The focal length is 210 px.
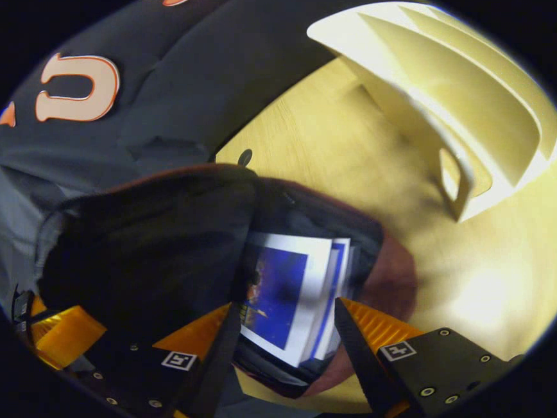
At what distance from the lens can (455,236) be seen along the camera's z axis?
0.18 meters

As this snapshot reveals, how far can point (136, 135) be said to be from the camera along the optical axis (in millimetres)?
456

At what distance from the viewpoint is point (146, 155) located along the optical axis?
1.739 feet

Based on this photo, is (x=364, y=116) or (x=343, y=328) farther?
(x=364, y=116)

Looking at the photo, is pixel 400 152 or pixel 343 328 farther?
pixel 400 152

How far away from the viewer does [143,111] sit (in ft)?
1.27

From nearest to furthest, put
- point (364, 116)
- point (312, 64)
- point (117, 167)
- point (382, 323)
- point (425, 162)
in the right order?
point (382, 323), point (425, 162), point (364, 116), point (312, 64), point (117, 167)

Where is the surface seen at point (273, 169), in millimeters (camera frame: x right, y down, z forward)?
(-12, -97, 446)

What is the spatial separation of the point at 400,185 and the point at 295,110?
33.6 cm

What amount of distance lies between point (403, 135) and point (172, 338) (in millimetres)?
369

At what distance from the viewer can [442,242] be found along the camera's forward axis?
0.19 m

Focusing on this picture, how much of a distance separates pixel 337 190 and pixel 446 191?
0.558 feet

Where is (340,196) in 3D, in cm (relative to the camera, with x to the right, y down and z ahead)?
(9.6, -2.2, 31.4)

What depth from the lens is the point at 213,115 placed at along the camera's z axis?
1.603 ft

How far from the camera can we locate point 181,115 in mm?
450

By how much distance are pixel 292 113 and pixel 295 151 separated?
0.14m

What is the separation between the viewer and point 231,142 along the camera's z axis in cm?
61.2

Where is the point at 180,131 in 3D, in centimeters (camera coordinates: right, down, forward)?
(-27.4, -24.9, 50.5)

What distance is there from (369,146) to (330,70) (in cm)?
31.1

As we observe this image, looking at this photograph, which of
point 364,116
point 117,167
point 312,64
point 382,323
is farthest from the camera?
point 117,167

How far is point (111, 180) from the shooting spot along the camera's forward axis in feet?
1.76
